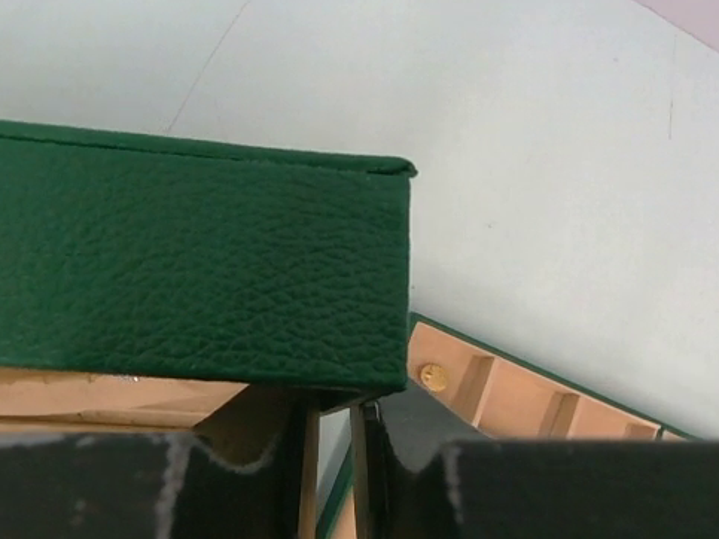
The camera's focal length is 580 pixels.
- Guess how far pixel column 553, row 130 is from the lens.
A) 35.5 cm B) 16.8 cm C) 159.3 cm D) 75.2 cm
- A
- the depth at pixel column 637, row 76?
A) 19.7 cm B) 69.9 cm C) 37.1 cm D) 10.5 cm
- C
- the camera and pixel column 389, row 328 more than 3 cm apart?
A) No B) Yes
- B
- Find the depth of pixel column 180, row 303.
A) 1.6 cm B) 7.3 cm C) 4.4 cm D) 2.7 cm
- B
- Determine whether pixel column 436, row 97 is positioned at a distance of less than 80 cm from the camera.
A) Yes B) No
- A
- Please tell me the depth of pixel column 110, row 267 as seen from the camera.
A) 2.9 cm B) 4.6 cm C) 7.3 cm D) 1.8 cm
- C
